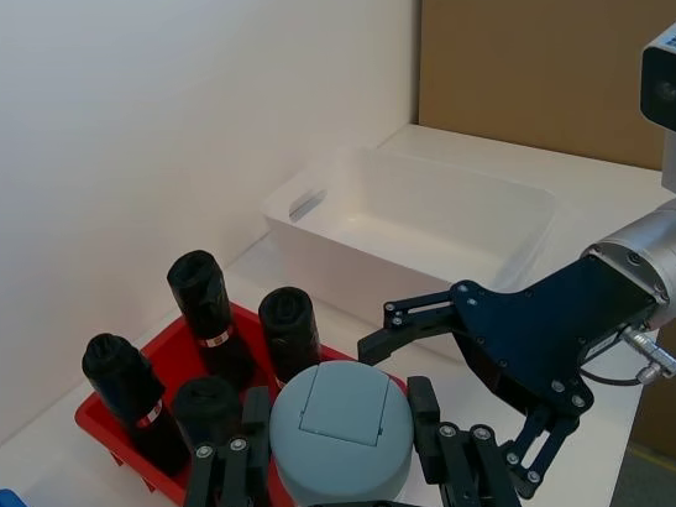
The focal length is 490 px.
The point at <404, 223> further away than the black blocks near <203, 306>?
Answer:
Yes
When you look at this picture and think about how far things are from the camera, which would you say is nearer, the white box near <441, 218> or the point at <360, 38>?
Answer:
The white box near <441, 218>
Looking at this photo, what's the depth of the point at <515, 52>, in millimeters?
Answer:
Approximately 838 mm
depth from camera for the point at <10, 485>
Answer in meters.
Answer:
Approximately 0.447 m
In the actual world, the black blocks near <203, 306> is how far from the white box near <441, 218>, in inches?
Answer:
Approximately 14.2 in
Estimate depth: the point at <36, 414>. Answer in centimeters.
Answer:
Approximately 50.2 cm
